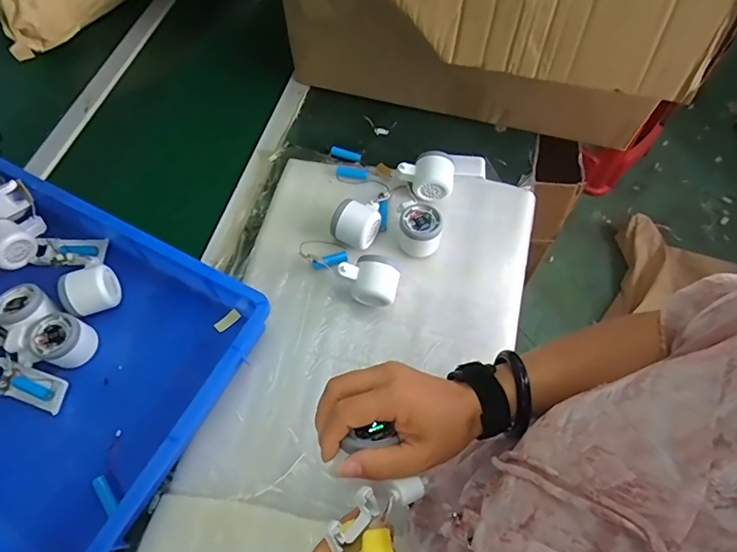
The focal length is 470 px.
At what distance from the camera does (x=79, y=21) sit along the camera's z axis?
86.2 cm

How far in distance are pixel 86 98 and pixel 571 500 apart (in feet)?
3.052

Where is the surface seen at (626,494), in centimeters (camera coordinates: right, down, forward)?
(13.4, 11.4, 24.2)

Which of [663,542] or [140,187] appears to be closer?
[663,542]

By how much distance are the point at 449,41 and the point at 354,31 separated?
170 millimetres

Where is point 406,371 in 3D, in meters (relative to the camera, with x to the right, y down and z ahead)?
(0.029, 0.075, 0.363)

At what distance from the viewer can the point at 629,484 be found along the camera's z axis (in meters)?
0.244

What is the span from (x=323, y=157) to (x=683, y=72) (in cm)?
49.3

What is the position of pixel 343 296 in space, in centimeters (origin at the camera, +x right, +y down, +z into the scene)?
(-3.4, 2.7, 62.2)

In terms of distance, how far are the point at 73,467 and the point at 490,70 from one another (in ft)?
2.277

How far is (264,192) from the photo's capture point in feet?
2.323

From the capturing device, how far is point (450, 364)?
1.965 feet

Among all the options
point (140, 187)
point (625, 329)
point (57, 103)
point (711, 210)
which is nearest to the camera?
point (625, 329)

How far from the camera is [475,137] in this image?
0.746 m

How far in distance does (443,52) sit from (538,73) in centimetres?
12.3

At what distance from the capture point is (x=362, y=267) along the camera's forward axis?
0.593m

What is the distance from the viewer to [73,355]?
1.906 ft

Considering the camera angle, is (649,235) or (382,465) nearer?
(382,465)

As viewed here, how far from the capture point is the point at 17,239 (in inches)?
24.95

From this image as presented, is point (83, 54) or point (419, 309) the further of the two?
point (83, 54)

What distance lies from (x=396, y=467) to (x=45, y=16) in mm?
964

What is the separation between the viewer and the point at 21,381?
0.567 metres

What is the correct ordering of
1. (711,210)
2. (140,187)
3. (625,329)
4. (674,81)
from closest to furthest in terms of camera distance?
(625,329) → (674,81) → (140,187) → (711,210)
